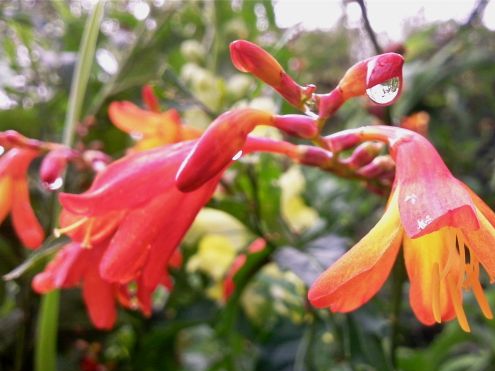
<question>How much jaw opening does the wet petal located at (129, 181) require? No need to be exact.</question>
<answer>8 millimeters, roughly.</answer>
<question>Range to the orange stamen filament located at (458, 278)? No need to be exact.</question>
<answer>141 millimeters.</answer>
